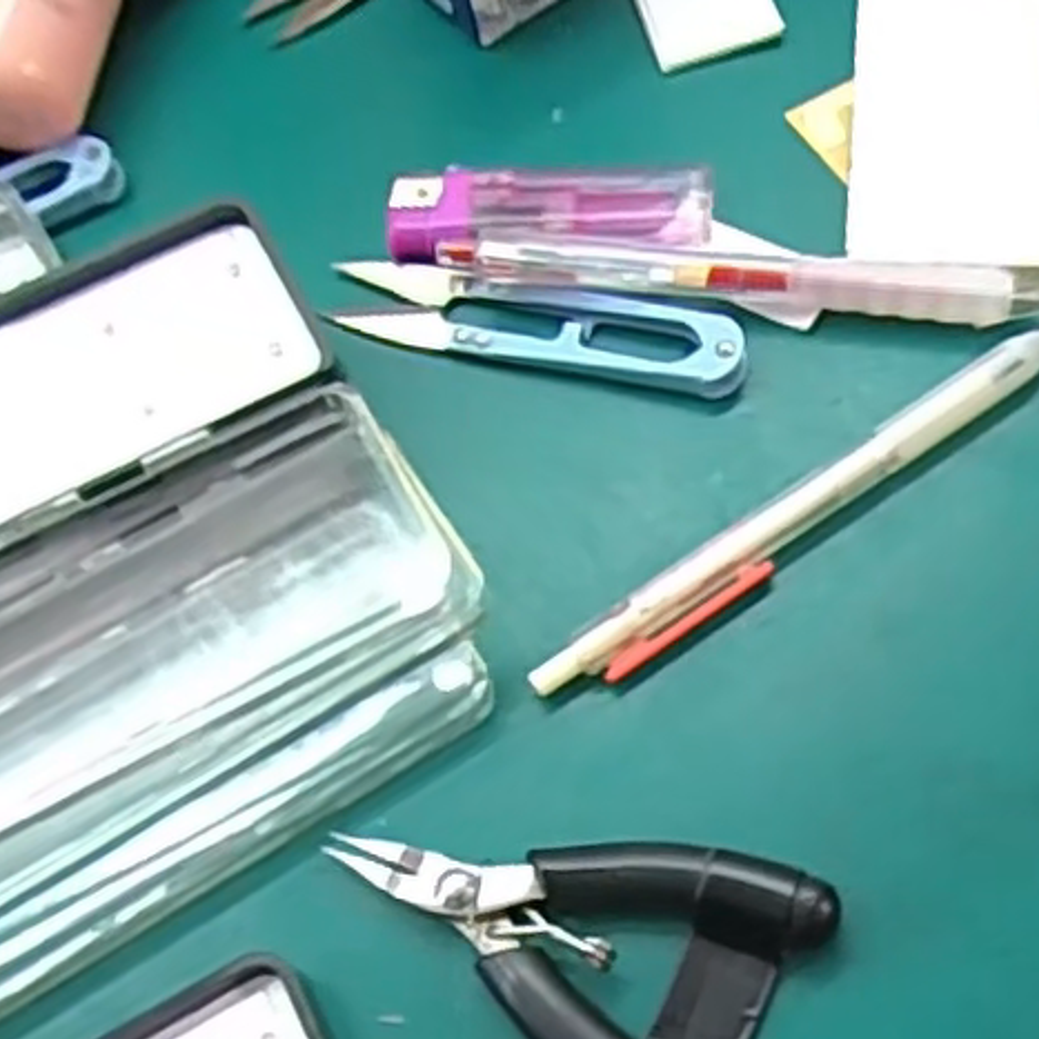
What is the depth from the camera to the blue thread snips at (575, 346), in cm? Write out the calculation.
Edges: (337, 271), (747, 343)
Physical span across the line of sight ≈ 9.8 cm
Span in the image = √((747 − 337)² + (343 − 271)²) = 416 px
Focal length ≈ 1350 px
Distance from the camera = focal length × physical span ÷ span in the image = 1350 × 9.8 ÷ 416 = 31.8 cm
